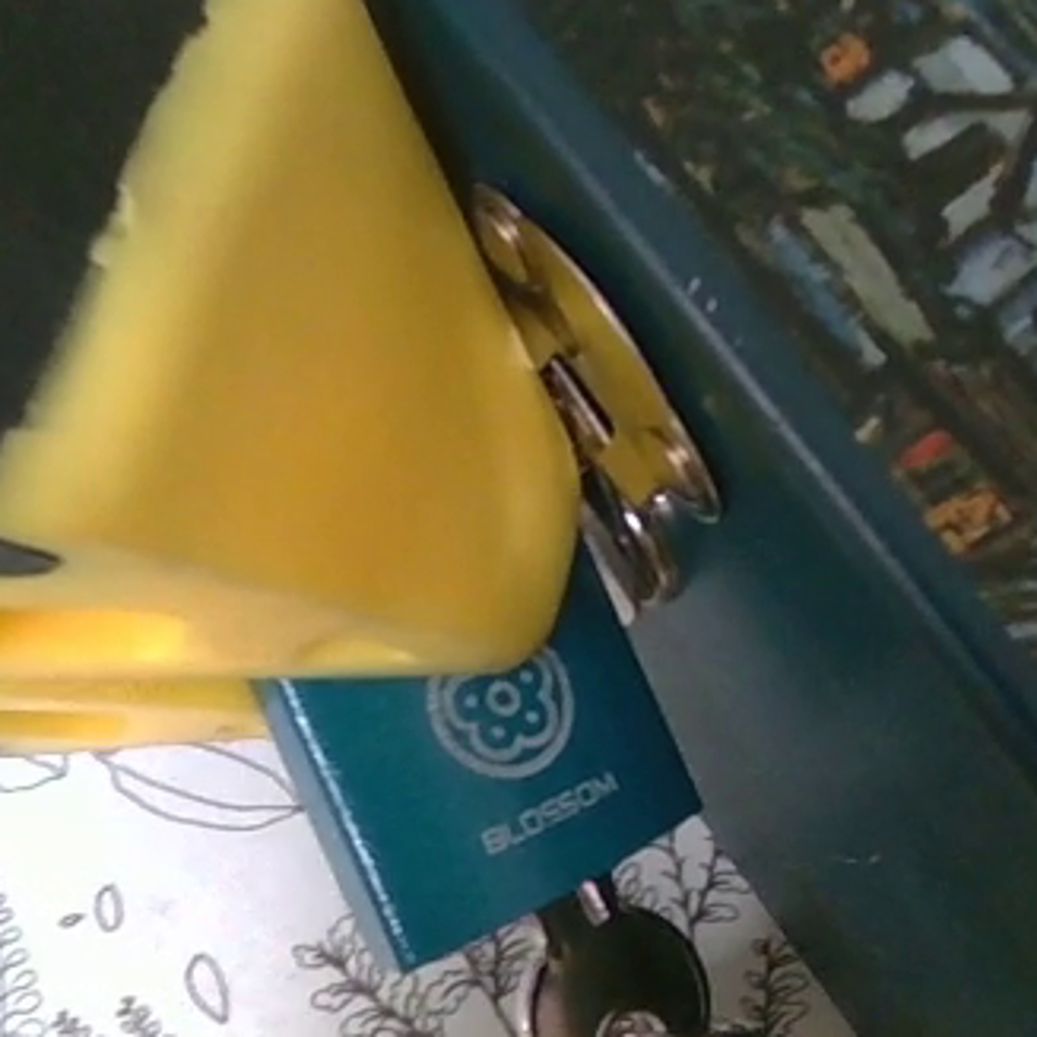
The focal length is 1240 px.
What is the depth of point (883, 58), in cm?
6.1
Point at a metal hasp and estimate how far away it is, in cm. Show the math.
Pixel: (645, 480)
Endpoints: (490, 188), (680, 569)
Span in pixels = sqrt((680 - 490)**2 + (569 - 188)**2) = 426 px
Real span ~ 2.7 cm
Depth = focal length * real span / span in pixels = 1240 * 2.7 / 426 = 7.9 cm
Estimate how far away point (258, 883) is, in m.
0.13
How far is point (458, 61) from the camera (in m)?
0.06
